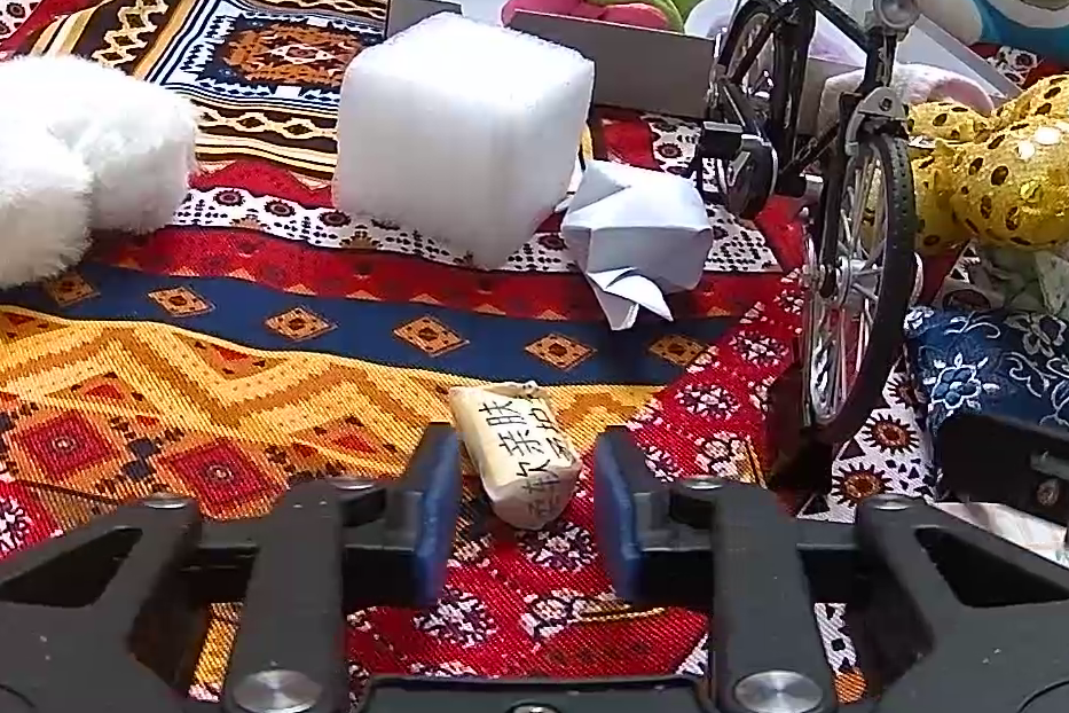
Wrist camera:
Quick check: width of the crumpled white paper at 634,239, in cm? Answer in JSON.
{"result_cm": 4.1}

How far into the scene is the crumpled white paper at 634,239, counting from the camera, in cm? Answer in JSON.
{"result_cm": 22.6}

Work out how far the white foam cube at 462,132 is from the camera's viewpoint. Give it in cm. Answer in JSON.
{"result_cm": 22.3}

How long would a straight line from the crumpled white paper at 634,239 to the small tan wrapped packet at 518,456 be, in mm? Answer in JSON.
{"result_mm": 83}

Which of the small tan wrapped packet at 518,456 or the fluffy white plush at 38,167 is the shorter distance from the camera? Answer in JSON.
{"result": "small tan wrapped packet"}

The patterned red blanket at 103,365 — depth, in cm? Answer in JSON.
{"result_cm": 17.8}

